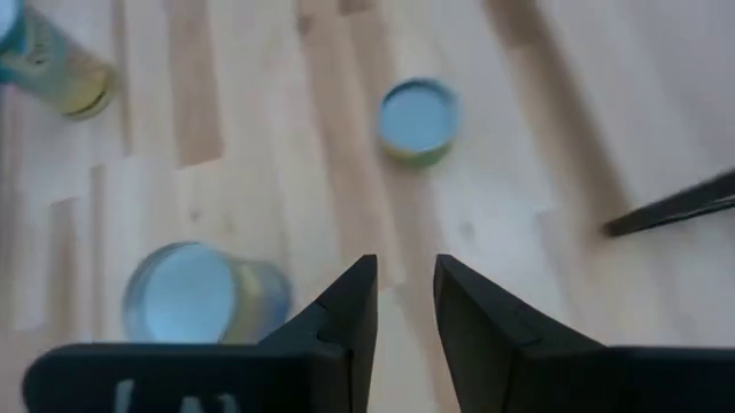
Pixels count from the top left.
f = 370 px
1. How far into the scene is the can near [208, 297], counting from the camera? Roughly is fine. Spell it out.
twenty centimetres
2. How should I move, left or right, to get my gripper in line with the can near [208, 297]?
left
